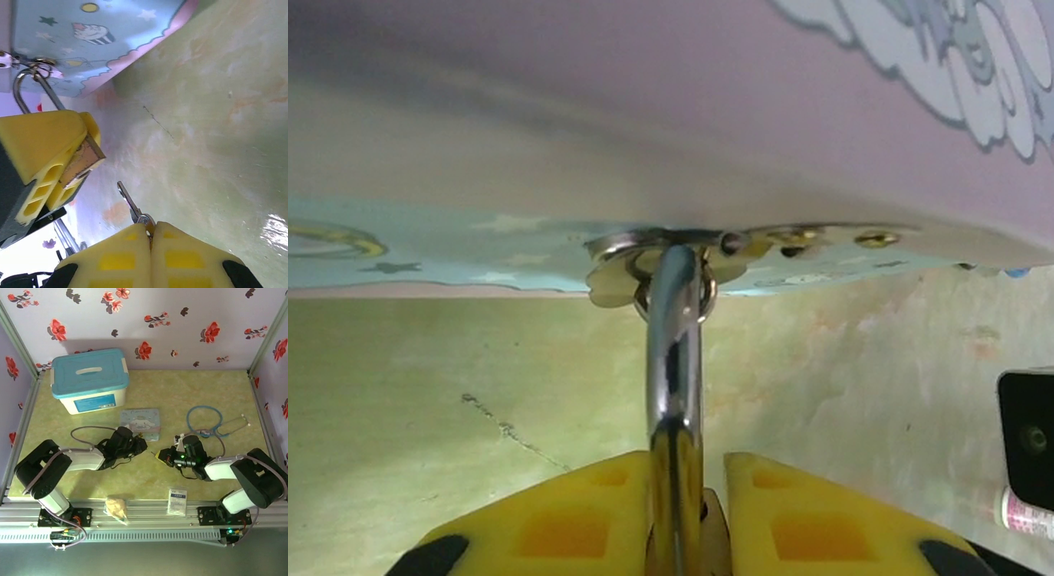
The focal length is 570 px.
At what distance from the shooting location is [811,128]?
0.048 metres

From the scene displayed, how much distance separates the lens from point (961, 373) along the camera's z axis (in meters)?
0.319

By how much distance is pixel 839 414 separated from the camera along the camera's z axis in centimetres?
22.1

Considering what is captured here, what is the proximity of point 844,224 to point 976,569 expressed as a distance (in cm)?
3.9

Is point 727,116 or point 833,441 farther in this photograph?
point 833,441

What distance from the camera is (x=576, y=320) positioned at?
5.25 inches

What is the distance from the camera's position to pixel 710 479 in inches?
6.57

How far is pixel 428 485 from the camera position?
11.0cm

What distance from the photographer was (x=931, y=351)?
11.32 inches

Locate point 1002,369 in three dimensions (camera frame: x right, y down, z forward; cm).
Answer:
(22.6, 5.5, 37.8)

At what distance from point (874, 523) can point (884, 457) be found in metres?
0.202

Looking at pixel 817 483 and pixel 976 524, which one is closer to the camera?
pixel 817 483

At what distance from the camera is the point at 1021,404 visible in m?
0.174

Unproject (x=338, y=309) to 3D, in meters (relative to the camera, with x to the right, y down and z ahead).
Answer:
(-0.057, 0.004, 0.098)

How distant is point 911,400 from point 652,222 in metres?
0.248

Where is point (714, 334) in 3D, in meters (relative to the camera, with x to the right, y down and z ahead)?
(0.013, 0.014, 0.167)

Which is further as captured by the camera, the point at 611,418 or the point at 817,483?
the point at 611,418

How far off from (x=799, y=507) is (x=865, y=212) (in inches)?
1.47

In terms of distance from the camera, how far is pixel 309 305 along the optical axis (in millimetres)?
94

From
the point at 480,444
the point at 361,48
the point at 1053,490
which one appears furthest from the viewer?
the point at 1053,490

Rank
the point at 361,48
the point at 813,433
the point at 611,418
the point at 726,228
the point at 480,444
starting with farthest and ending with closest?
the point at 813,433 → the point at 611,418 → the point at 480,444 → the point at 726,228 → the point at 361,48

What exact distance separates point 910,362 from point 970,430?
10.4cm
